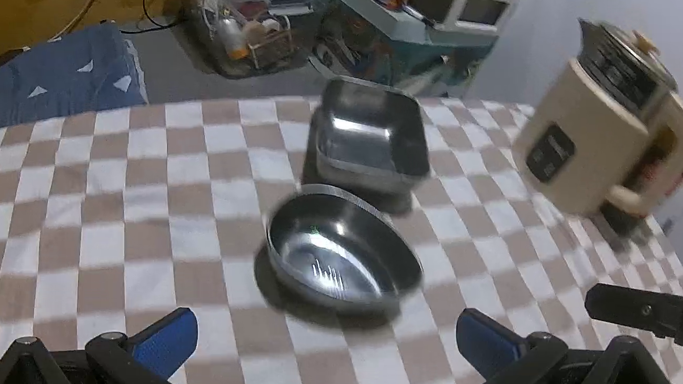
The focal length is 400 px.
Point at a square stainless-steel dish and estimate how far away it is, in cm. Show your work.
Position in the image: (370, 142)
Edge pixels: (312, 115), (430, 168)
Size in pixels = √((430 − 312)² + (168 − 115)²) = 129 px
Real size ≈ 12.3 cm
Depth = focal length × real size / size in pixels = 400 × 12.3 / 129 = 38.1 cm
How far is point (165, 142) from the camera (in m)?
0.35
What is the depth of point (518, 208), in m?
0.41
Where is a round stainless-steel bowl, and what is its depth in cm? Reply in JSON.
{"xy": [344, 255], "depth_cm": 31.0}
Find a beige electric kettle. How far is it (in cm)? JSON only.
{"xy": [602, 147], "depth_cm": 35.5}
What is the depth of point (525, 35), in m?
0.72
